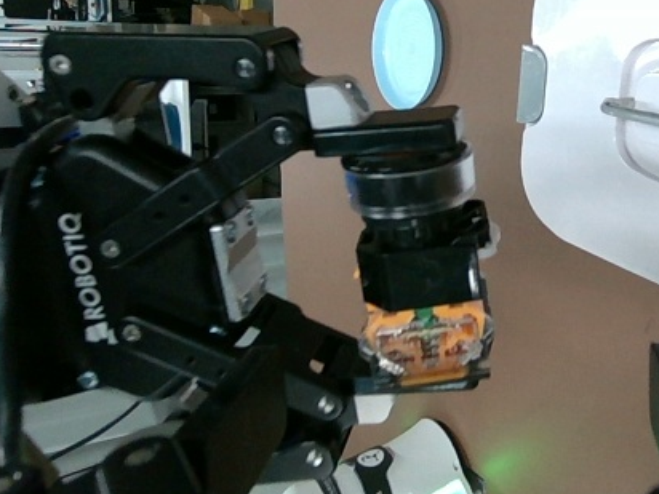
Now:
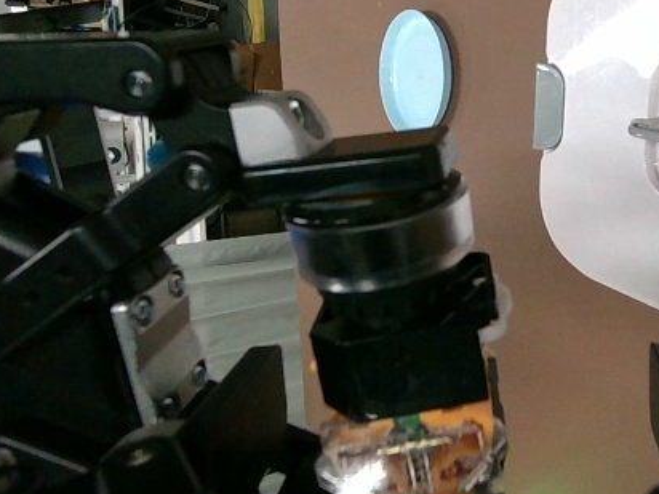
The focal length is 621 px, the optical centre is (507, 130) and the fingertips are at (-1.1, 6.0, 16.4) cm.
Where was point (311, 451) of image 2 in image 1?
[344, 342]
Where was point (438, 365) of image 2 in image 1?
[447, 274]
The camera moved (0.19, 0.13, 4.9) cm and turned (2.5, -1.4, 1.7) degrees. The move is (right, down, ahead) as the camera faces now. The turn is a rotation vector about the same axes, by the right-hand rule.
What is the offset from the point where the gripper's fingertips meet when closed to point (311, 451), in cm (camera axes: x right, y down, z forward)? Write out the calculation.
Match in image 1: (344, 342)
Lens distortion: small
Without the rotation = (344, 342) rotated by (-2.5, 1.4, -1.7) degrees = (364, 376)
Disparity in y = 376 − 451 = -75 px
Pixels from centre = 376 − 130 = 246 px
Depth = (focal length × move down − pixels from centre × move ahead) ÷ disparity = (621 × 0.13 − 246 × 4.9) ÷ (-75) = (80.73 − 1205.4) ÷ (-75) = -1124.67 ÷ (-75) = 15.0 cm
Right of the camera = (x − centre x) × depth ÷ focal length = (311 − 507) × 15.0 ÷ 621 = -4.7 cm
Down from the camera = (y − centre y) × depth ÷ focal length = (451 − 130) × 15.0 ÷ 621 = 7.8 cm
Offset = (right, down, depth) − fingertips = (-4.7, 7.8, 15.0) − (-1.1, 6.0, 16.4) = (-3.6, 1.8, -1.4) cm
Between the fingers? maybe
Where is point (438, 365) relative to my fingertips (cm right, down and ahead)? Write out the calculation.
Match in image 1: (447, 274)
Lens distortion: small
Without the rotation = (447, 274) rotated by (-2.5, 1.4, -1.7) degrees = (466, 304)
Disparity in y = 304 − 365 = -61 px
Pixels from centre = 304 − 130 = 174 px
Depth = (focal length × move down − pixels from centre × move ahead) ÷ disparity = (621 × 0.13 − 174 × 4.9) ÷ (-61) = (80.73 − 852.6) ÷ (-61) = -771.87 ÷ (-61) = 12.7 cm
Right of the camera = (x − centre x) × depth ÷ focal length = (438 − 507) × 12.7 ÷ 621 = -1.4 cm
Down from the camera = (y − centre y) × depth ÷ focal length = (365 − 130) × 12.7 ÷ 621 = 4.8 cm
Offset = (right, down, depth) − fingertips = (-1.4, 4.8, 12.7) − (-1.1, 6.0, 16.4) = (-0.3, -1.2, -3.7) cm
Between the fingers? maybe
